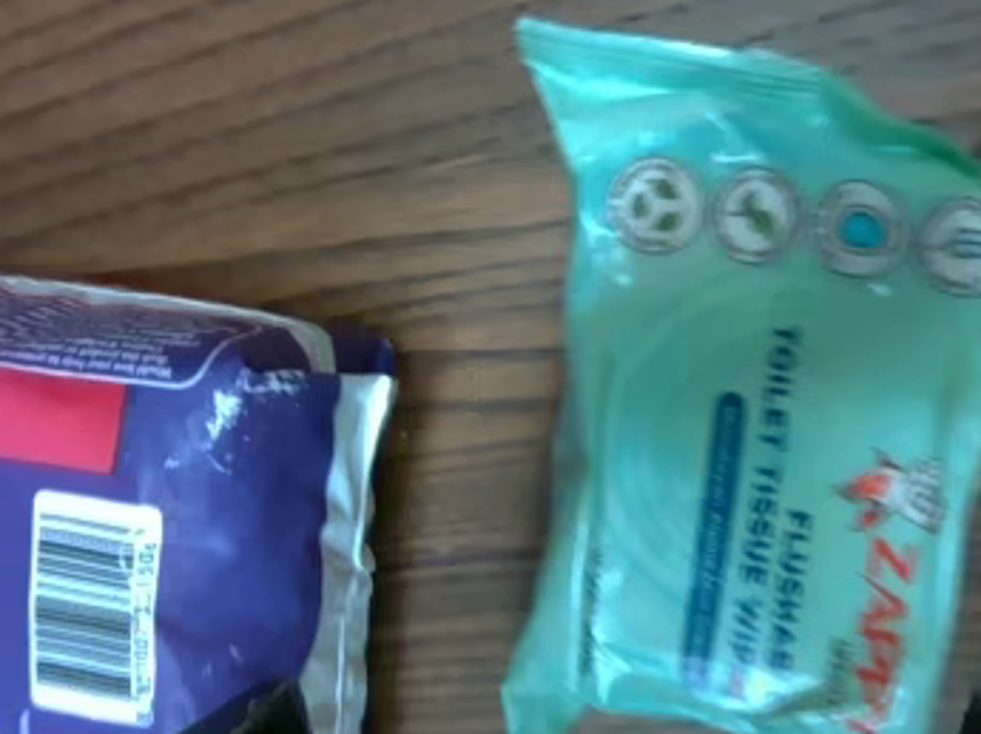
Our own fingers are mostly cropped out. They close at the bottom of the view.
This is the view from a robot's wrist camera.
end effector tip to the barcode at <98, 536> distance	0.08m.
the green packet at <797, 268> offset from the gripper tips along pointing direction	0.06m.
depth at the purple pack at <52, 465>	0.13m.
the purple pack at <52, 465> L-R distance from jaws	Left by 0.08m.
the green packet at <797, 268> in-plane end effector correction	Right by 0.02m, up by 0.03m.
